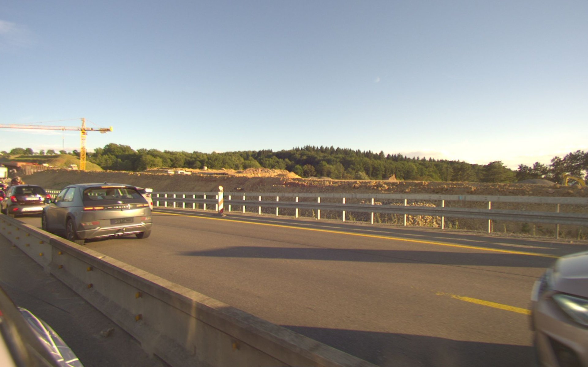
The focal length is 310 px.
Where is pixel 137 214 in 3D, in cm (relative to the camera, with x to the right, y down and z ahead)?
(-353, 73, 711)

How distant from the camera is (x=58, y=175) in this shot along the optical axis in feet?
259

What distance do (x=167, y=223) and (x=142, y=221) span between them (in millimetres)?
558

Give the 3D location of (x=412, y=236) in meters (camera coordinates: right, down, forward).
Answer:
(3.52, 1.50, 8.74)

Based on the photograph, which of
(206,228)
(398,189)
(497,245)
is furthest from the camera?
(398,189)

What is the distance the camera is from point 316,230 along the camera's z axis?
1002cm

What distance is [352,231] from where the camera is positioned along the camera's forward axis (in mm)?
9831

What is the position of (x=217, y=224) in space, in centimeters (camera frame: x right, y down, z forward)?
(-285, 162, 1212)

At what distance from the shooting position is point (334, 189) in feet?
72.5

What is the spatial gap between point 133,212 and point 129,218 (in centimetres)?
19

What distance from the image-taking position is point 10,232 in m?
8.43

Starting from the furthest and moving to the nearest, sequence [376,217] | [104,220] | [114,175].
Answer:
1. [114,175]
2. [376,217]
3. [104,220]

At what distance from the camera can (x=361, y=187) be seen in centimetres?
2081

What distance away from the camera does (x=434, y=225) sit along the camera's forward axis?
40.9ft

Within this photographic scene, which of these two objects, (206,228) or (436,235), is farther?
(206,228)

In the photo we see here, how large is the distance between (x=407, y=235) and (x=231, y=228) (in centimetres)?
588

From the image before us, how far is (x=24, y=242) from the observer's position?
704 centimetres

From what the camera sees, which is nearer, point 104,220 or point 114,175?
point 104,220

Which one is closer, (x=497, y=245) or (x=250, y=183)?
(x=497, y=245)

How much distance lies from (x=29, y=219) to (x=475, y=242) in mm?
19777

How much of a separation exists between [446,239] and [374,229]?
8.39 ft

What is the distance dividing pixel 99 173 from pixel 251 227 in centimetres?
6542

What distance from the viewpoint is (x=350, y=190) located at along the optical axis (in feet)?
68.9
